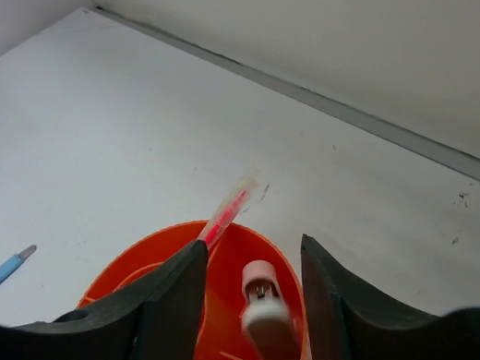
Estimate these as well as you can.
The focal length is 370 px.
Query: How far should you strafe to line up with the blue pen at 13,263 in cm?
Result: It comes to 27.3 centimeters left.
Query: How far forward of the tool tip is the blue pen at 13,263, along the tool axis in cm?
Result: 12.1 centimeters forward.
